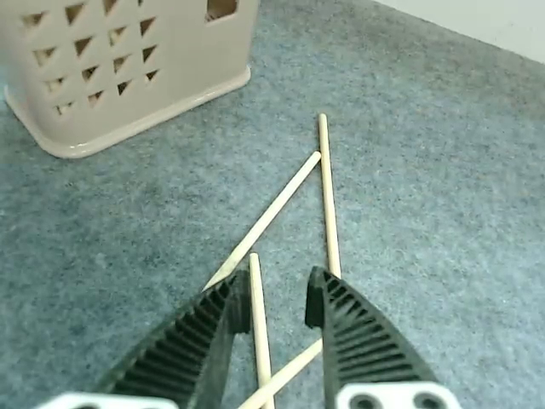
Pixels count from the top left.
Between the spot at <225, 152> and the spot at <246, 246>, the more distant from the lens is the spot at <225, 152>.
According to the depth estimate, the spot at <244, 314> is 12.1 centimeters from the camera.
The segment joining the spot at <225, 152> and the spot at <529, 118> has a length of 27.6 centimeters.
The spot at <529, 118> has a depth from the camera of 34.2 centimeters.
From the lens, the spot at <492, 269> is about 23.3 centimeters away.
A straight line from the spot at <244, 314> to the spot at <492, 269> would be 17.8 centimeters long.
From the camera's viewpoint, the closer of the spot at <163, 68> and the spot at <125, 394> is the spot at <125, 394>.
